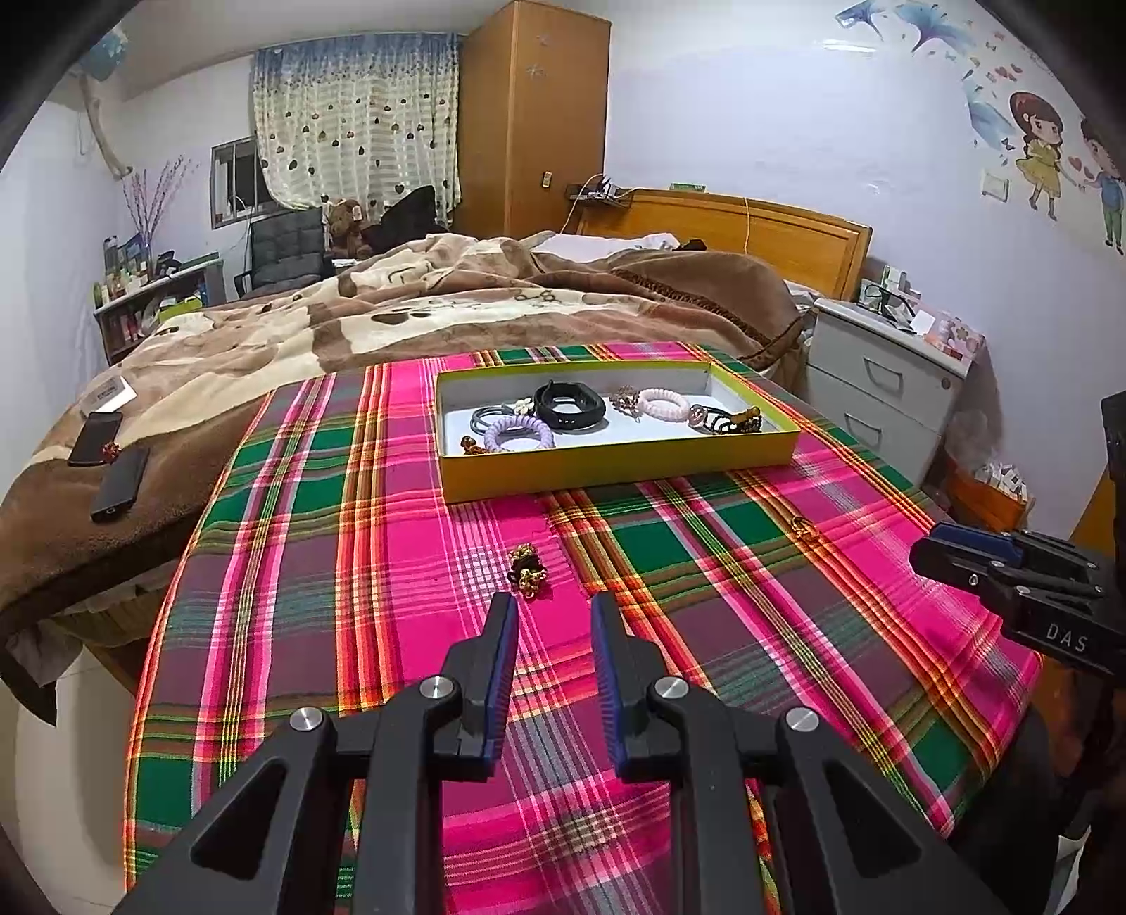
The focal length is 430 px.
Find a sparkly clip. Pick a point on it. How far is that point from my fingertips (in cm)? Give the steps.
Where the fingertips would meet: at (557, 605), depth ≈ 13.1 cm
Sparkly clip: at (526, 573), depth ≈ 21.3 cm
Forward = object depth − fingertip depth = 21.3 − 13.1 = 8.2 cm
Right of the fingertips ≈ -1.6 cm
Down from the fingertips ≈ 0.6 cm
Total distance = √(forward² + right² + down²) = √(8.2² + (-1.6)² + 0.6²) = 8.4 cm
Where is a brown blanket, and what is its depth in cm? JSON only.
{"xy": [443, 293], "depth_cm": 105.6}
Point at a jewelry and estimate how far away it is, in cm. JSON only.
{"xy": [506, 424], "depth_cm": 33.1}
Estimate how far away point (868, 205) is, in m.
0.883
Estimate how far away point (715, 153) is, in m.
1.270
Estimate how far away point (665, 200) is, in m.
1.505
